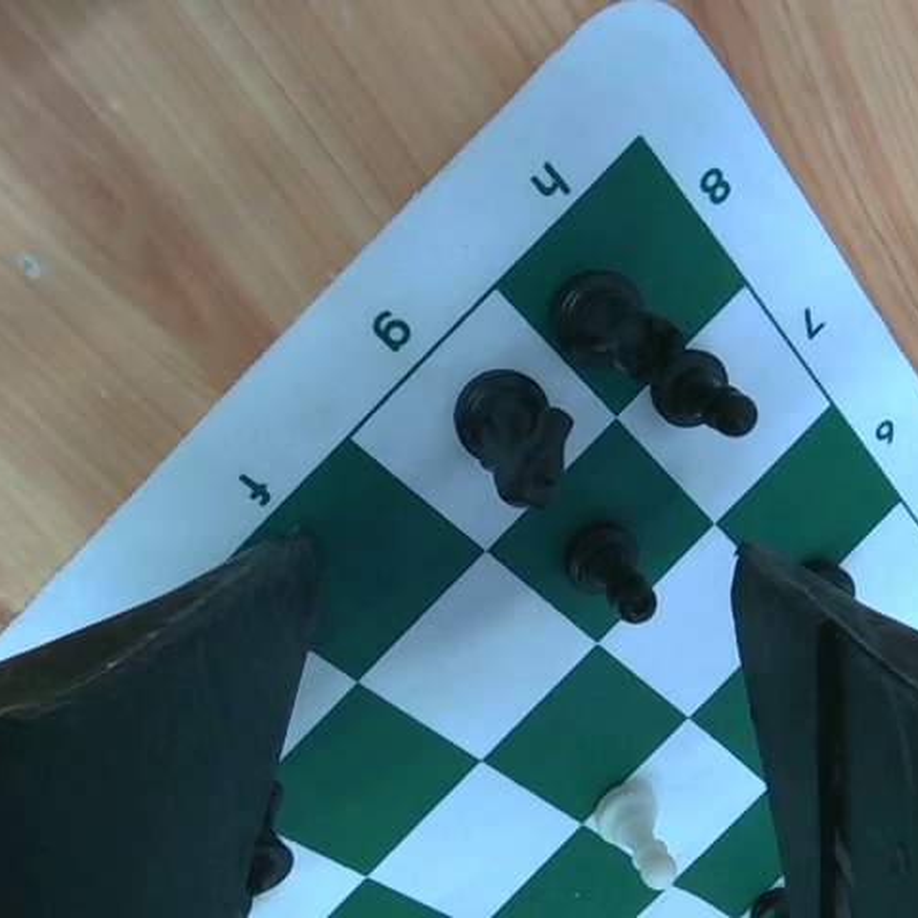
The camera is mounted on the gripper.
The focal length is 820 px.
A grasp on the black pawn at (x=603, y=549) requires a jaw opening of about 1.3 cm.
The camera sees the white pawn at (x=624, y=813) at a depth of 19.7 cm.
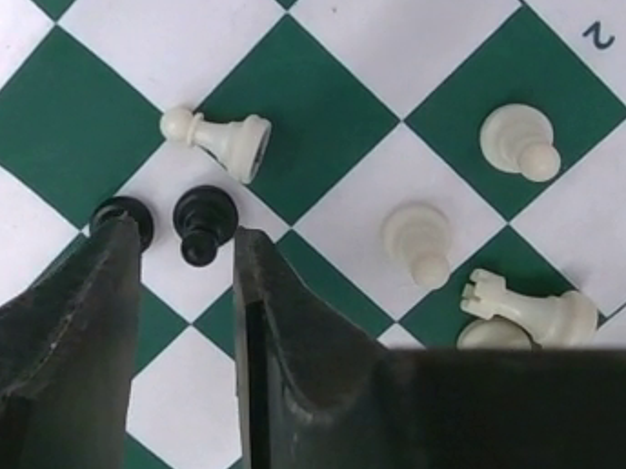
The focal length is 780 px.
The camera sees the black pawn at (x=202, y=211) at a depth of 18.6 cm.
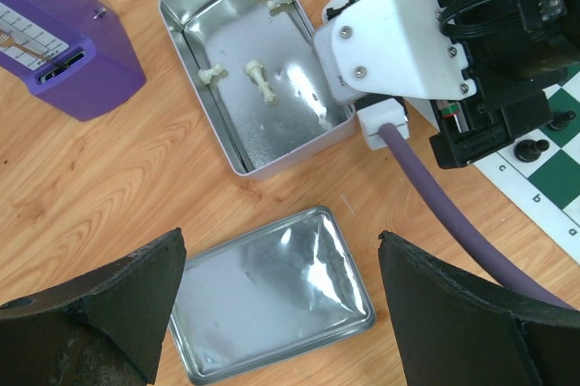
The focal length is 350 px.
The camera sees the silver tin at (x=272, y=298) at a depth of 33.4 cm.
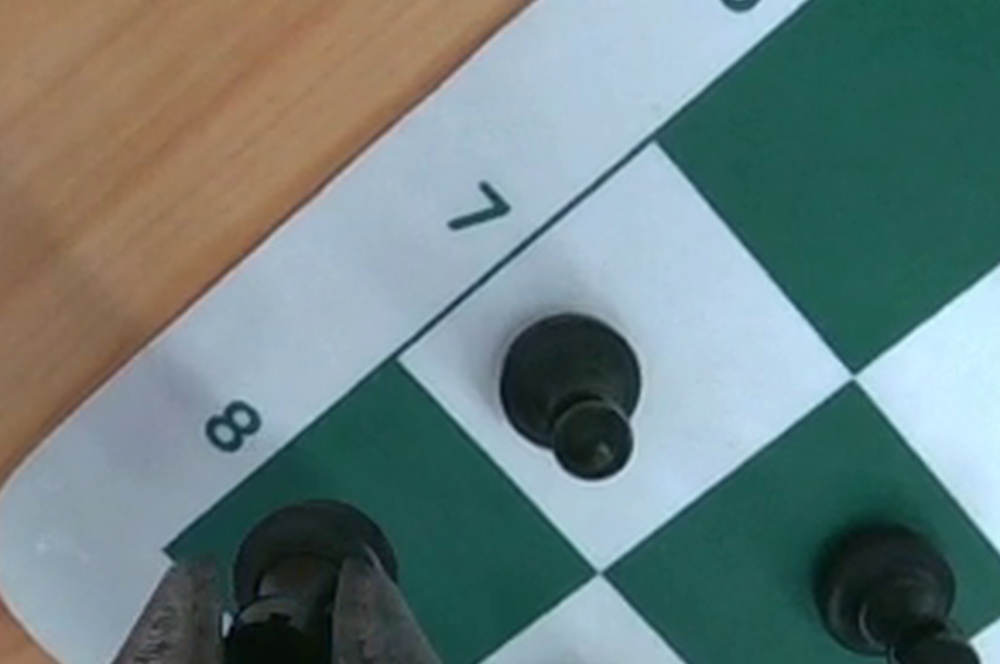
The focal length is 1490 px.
The camera sees the black pawn at (x=566, y=367) at a depth of 16.2 cm.
